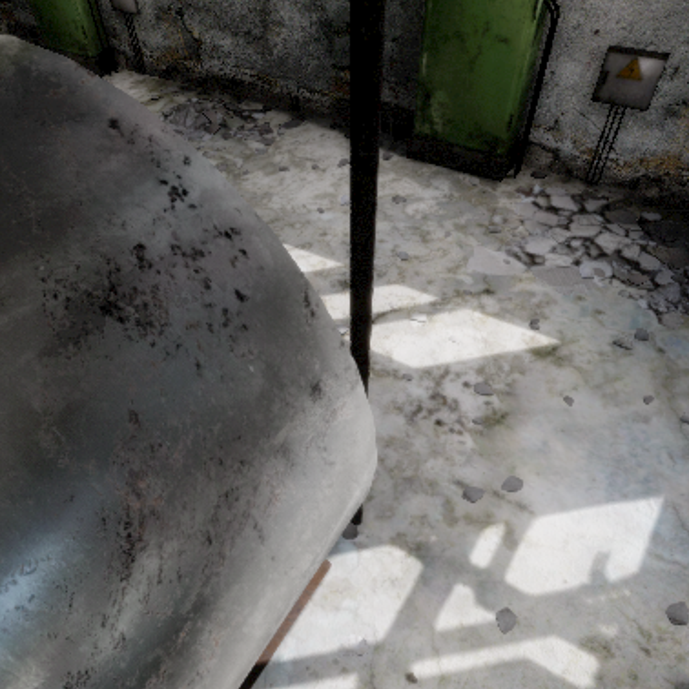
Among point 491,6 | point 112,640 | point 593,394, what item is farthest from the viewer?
point 491,6

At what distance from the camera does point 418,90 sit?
8368 mm

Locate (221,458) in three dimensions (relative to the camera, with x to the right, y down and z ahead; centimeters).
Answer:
(-47, 44, 212)

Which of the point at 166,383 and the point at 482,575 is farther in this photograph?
the point at 482,575

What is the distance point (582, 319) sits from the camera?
6670mm

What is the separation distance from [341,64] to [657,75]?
13.6 ft

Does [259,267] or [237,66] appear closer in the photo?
[259,267]

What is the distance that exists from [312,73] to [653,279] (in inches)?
228

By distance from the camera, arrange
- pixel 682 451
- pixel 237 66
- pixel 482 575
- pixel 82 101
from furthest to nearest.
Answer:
pixel 237 66 → pixel 682 451 → pixel 482 575 → pixel 82 101

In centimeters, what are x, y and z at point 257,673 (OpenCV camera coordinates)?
(-65, 247, 404)

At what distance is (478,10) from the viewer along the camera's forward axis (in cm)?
743

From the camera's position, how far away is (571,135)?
8237mm

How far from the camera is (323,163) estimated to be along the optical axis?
9013 millimetres

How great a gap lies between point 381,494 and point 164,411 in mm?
3492

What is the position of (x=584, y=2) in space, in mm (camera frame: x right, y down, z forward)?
(2576, -3687, 7319)

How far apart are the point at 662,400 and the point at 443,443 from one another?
2152 millimetres

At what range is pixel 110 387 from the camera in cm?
187

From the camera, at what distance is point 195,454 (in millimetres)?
2037

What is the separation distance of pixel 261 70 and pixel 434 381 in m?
6.59

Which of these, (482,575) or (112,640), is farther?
(482,575)

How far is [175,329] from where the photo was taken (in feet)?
6.79

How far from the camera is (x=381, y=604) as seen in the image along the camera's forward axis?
4.46 meters

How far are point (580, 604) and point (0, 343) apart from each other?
14.7 feet
